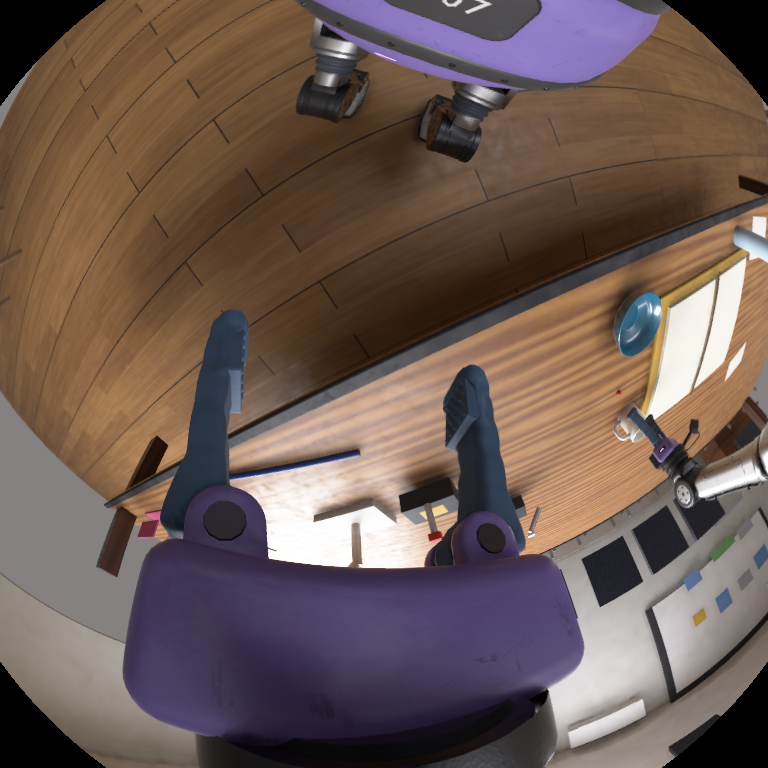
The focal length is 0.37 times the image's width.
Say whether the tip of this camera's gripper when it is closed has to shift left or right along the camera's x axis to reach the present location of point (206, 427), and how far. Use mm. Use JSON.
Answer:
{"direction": "left", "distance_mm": 34}

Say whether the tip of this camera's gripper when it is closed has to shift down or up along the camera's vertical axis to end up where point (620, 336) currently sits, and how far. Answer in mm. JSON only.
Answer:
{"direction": "up", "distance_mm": 85}

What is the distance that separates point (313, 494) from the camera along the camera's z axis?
2.149ft

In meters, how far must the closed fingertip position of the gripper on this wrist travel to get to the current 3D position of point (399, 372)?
0.326

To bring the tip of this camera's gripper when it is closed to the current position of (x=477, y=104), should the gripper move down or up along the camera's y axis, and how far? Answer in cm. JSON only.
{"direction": "up", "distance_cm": 62.0}

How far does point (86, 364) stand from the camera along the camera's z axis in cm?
110.5

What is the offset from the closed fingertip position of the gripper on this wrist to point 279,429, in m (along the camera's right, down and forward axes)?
(-0.184, 0.097, 0.377)

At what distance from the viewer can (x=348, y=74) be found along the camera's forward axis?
1.230 ft

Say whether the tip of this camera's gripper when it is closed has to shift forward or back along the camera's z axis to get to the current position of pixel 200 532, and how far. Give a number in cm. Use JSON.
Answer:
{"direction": "back", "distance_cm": 9.2}

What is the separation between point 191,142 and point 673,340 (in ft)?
5.509

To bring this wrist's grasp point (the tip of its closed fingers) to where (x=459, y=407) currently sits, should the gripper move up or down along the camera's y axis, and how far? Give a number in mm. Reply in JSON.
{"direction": "down", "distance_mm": 21}

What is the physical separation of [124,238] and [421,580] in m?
1.555

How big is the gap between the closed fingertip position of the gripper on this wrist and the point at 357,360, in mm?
1190

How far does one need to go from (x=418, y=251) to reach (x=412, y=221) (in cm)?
12.5

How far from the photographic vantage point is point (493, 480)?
0.280ft

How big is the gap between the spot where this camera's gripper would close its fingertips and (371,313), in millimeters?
1086

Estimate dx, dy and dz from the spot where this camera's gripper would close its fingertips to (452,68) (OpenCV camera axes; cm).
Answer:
(8.6, -32.2, 2.6)

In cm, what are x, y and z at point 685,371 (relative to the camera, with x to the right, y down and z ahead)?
(90.7, -3.8, 51.3)

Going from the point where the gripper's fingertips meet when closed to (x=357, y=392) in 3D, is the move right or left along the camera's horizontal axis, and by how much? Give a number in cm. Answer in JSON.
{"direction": "left", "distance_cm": 3.0}

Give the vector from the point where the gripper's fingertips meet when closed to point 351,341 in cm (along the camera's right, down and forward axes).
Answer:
(-13.0, -17.8, 111.9)
